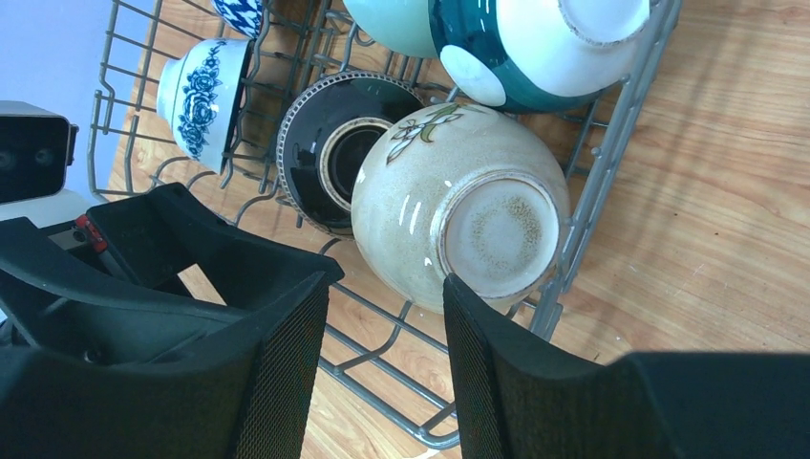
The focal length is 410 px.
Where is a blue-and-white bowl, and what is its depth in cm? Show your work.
Location: (201, 88)
Opposite edges: (186, 153), (211, 39)
Apparent size = √((211 − 186)² + (153 − 39)²) = 117 px
Real size ≈ 9.0 cm
Depth = focal length × real size ÷ apparent size = 410 × 9.0 ÷ 117 = 31.5 cm
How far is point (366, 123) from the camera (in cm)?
22.0
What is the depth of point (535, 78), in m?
0.18
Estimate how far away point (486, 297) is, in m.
0.19
